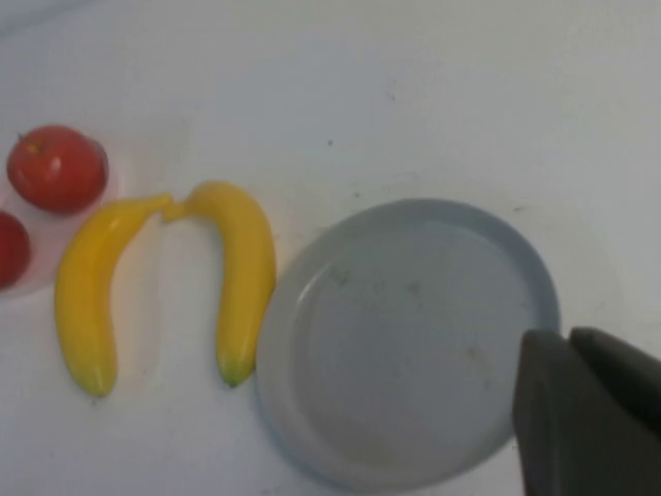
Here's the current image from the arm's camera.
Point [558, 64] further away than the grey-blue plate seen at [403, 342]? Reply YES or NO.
YES

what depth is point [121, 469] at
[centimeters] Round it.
Estimated at 43 centimeters.

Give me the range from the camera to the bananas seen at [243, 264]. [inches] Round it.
Its depth is about 17 inches.

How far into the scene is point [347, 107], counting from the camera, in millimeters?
It's about 516 millimeters away.

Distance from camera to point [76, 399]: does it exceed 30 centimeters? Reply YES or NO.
YES

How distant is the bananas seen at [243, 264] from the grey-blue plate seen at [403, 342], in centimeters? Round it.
About 12 centimeters, straight-line.

